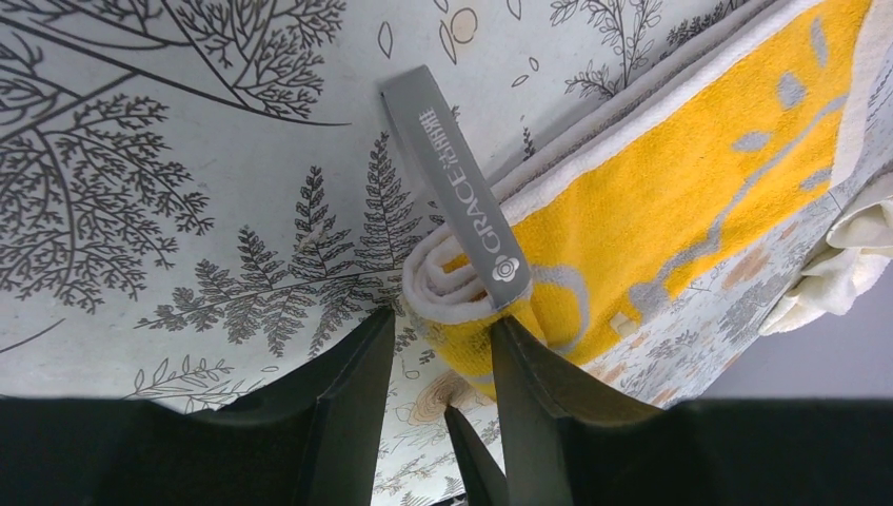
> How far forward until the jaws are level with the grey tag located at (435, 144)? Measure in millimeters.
Roughly 8 millimeters.
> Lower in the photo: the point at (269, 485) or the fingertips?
The point at (269, 485).
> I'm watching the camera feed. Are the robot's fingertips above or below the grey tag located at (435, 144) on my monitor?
Below.
